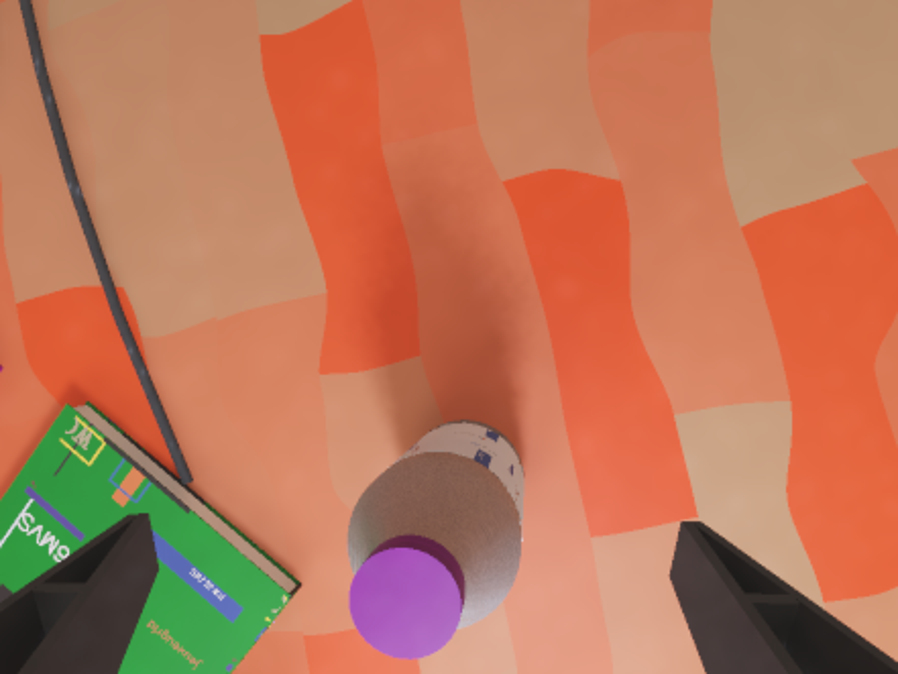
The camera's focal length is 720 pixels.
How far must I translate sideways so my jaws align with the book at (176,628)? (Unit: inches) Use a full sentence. Measured left/right from the fingertips, the book at (176,628) sits 4.9 inches to the left.
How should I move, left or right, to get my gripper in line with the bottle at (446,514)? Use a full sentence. In this image, the bottle at (446,514) sits on the gripper's right.
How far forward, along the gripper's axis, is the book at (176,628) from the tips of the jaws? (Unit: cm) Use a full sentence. The approach-axis offset between the TCP and the book at (176,628) is 18.0 centimetres.
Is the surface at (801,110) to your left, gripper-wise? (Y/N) N
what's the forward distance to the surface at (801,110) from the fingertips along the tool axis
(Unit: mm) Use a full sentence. The surface at (801,110) lies ahead of the gripper tips, along the gripper axis, by 249 millimetres.
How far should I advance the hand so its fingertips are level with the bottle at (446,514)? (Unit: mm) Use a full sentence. The approach depth from the fingertips to the bottle at (446,514) is about 76 millimetres.
